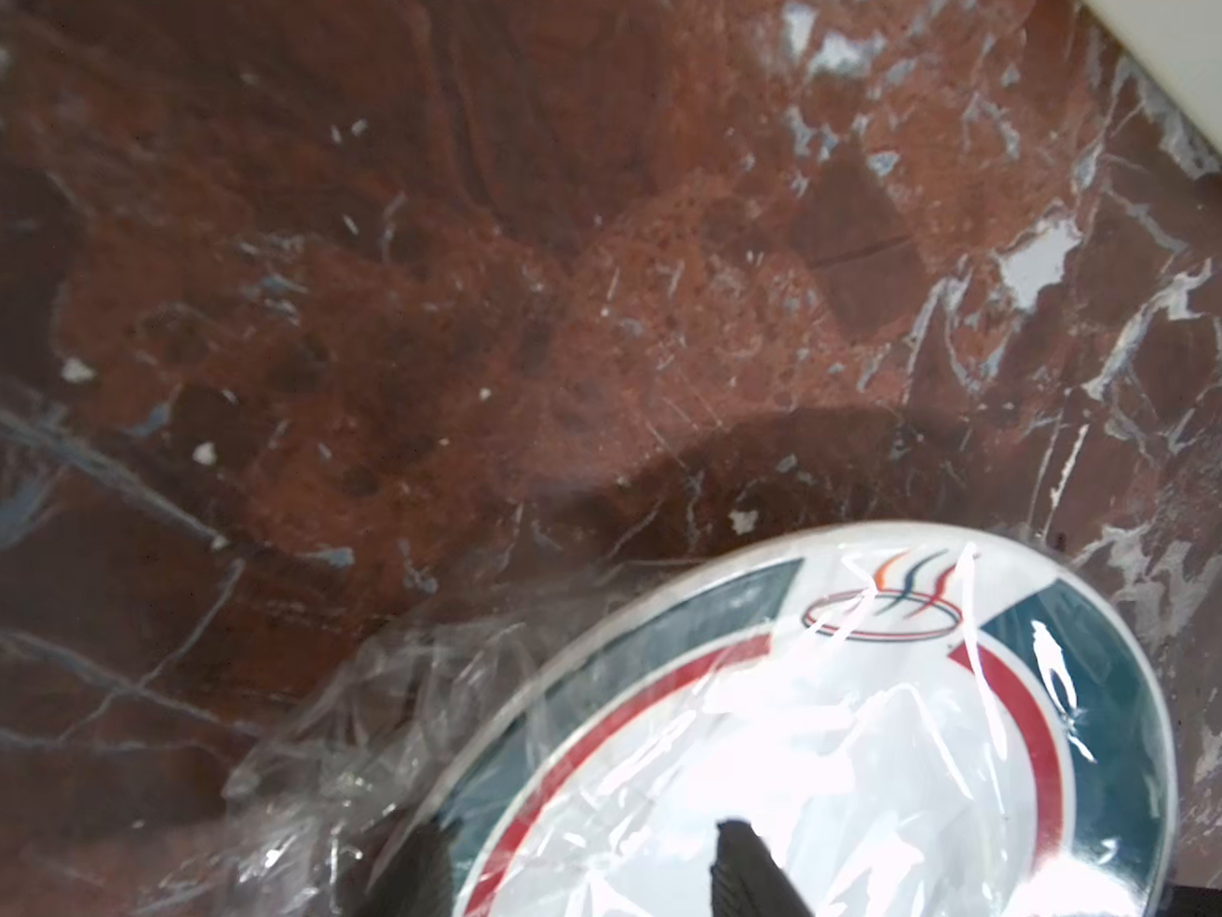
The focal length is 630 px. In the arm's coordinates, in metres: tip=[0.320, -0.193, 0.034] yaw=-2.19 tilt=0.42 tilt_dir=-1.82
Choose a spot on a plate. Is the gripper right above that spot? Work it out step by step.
Plate: at (890, 692)
Going straight down, the gripper lands at: (553, 800)
Offset right in the image ≈ 0.070 m
Offset up in the image ≈ 0.005 m
Image right, in the arm's axes = (cos(yaw), sin(yaw)) = (cos(-2.19), sin(-2.19)) = (-0.580, -0.814)
Image up, in the arm's axes = (-sin(yaw), cos(yaw)) = (0.814, -0.580)
Move = offset right × image right + offset up × image up = 0.070 × (-0.580, -0.814) + 0.005 × (0.814, -0.580) = (-0.037, -0.060) m
Goal = tip + move = (0.320, -0.193) + (-0.037, -0.060) = (0.283, -0.253) m
Distance to move = √((-0.037)² + (-0.060)²) = 0.070 m
Lined up (within 0.02 m)? 0.070 ≥ 0.02, so no
